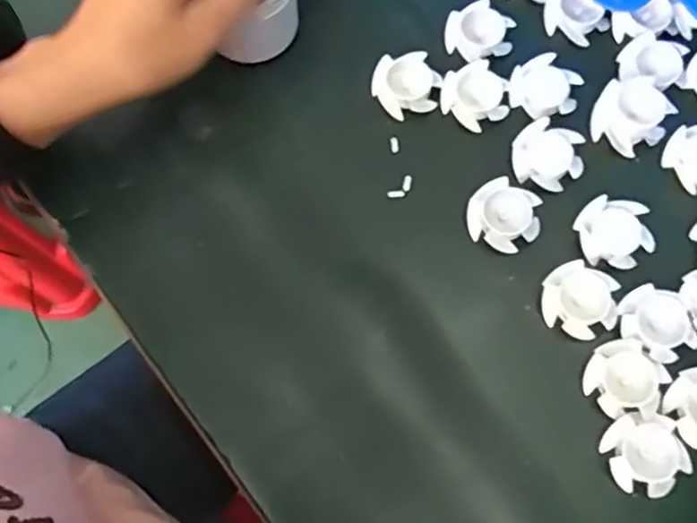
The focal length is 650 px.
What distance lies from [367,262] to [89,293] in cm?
78.9

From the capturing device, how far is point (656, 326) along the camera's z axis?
1.151 ft

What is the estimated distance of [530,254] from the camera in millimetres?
371

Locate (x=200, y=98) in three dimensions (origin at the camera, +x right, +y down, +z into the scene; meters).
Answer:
(-0.087, -0.096, 0.382)

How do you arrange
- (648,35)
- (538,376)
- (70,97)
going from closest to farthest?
(70,97) < (538,376) < (648,35)

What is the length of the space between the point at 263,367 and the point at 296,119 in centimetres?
14.6

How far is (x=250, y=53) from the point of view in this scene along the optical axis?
0.378 m

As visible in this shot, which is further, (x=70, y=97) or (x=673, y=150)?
(x=673, y=150)

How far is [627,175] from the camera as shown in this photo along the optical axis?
1.254 ft

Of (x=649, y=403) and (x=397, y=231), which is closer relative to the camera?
(x=649, y=403)

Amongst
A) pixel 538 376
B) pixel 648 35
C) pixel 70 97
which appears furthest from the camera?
pixel 648 35

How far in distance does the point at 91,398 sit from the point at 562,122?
1.375ft

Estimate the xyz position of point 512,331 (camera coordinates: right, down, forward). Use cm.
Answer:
(9.1, 3.9, 36.2)

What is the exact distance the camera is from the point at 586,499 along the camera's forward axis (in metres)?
0.336

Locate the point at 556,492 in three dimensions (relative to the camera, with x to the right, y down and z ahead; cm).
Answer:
(10.8, 12.0, 33.8)

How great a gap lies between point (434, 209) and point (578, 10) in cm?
15.9

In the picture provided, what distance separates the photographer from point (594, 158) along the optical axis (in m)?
0.381

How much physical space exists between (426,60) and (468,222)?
0.103 m

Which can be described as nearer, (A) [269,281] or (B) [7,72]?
(B) [7,72]

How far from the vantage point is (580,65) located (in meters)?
0.399

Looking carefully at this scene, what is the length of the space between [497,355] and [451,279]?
1.93 inches

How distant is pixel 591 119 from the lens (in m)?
0.387

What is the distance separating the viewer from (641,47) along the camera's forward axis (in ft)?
1.293
